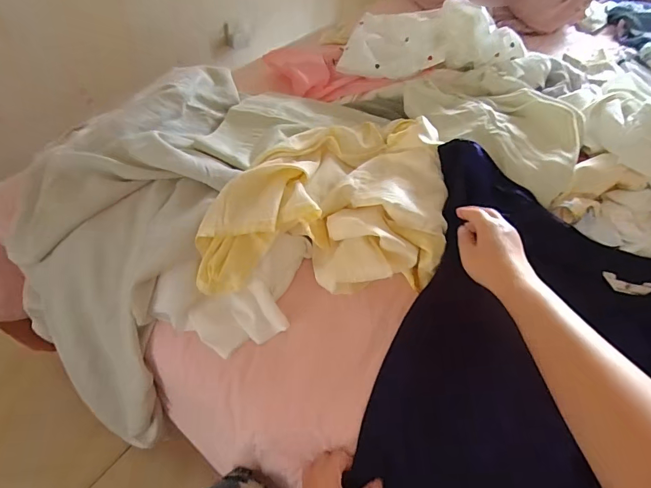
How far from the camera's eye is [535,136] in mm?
601

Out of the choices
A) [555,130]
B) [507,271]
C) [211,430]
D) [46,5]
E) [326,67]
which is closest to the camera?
[507,271]

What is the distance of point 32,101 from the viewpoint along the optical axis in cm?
81.5

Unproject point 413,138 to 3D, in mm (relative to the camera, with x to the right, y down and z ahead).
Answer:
(122, -146, 557)

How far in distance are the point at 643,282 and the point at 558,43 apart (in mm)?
661

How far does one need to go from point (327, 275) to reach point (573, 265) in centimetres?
34.6

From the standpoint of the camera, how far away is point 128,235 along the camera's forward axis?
0.481 m

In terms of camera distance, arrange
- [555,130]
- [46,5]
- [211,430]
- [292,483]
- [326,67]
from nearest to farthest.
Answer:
[292,483]
[211,430]
[555,130]
[326,67]
[46,5]

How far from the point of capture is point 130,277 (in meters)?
0.485

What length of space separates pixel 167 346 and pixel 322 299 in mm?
201

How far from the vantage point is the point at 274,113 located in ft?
1.975

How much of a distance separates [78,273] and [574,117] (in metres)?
0.688

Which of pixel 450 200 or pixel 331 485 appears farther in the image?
pixel 450 200

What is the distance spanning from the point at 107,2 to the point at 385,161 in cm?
73.7

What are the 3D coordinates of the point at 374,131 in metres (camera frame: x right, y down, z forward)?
(0.074, -0.167, 0.600)

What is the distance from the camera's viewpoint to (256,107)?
60.6 cm

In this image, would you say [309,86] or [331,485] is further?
[309,86]

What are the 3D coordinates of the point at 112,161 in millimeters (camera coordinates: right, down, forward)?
(-249, -96, 477)

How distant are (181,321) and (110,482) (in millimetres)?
439

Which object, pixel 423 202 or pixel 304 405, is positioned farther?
pixel 423 202

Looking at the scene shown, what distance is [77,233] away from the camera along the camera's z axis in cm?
47.3

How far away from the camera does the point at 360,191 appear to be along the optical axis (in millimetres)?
532

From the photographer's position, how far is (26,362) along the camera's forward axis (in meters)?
0.728
